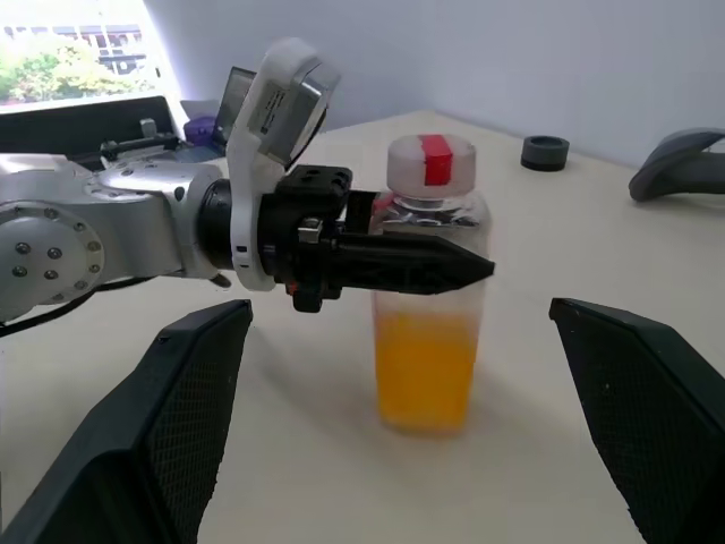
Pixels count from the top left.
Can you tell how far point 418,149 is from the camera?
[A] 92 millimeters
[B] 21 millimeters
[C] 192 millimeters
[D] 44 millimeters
C
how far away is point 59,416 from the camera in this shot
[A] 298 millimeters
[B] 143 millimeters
A
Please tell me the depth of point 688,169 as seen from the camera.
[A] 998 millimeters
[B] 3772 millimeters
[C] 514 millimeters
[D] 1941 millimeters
C
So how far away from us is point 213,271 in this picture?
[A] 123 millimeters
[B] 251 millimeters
B
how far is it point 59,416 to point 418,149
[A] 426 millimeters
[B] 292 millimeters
B
